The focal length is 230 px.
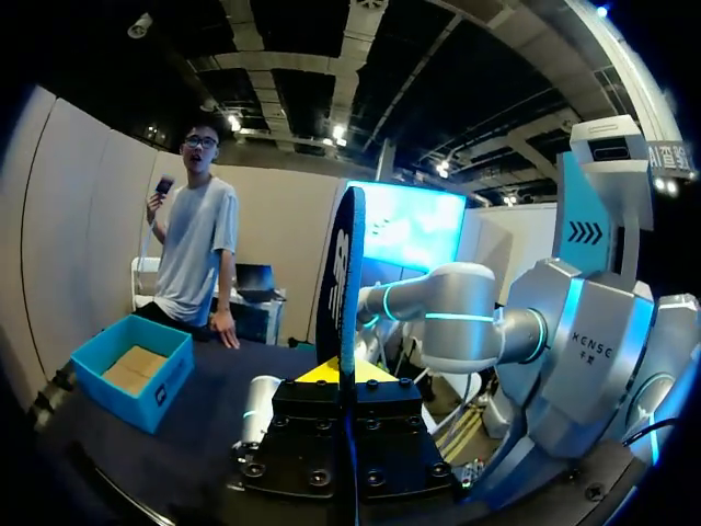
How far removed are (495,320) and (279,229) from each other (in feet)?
7.108

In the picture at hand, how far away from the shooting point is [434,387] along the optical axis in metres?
2.153

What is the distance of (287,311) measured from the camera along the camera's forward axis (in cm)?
231.9

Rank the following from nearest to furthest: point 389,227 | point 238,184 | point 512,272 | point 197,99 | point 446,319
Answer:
point 446,319
point 389,227
point 238,184
point 512,272
point 197,99

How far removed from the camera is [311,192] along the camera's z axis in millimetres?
2228

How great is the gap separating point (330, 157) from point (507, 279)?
580.2 centimetres

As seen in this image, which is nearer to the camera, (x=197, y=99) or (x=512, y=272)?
(x=512, y=272)

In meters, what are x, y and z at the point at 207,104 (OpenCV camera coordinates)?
(-3.709, -4.314, 4.089)

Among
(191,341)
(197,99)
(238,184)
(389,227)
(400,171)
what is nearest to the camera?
(191,341)

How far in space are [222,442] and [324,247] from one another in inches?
79.13

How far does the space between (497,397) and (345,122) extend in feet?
19.506

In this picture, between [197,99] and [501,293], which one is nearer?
[501,293]

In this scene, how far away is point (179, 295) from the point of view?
32.78 inches

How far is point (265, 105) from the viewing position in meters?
4.349

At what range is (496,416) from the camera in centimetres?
133.9

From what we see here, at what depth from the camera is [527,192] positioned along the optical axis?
5034 mm

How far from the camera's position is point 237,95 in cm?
391.7

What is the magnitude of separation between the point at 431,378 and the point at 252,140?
742.6 centimetres

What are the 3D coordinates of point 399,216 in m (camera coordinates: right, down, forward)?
(0.408, -0.418, 1.798)

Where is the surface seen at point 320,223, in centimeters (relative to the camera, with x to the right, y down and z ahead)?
(-28.0, -45.4, 227.0)

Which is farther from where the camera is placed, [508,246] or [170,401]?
[508,246]

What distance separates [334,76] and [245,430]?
16.324ft

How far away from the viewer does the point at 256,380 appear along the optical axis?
476mm
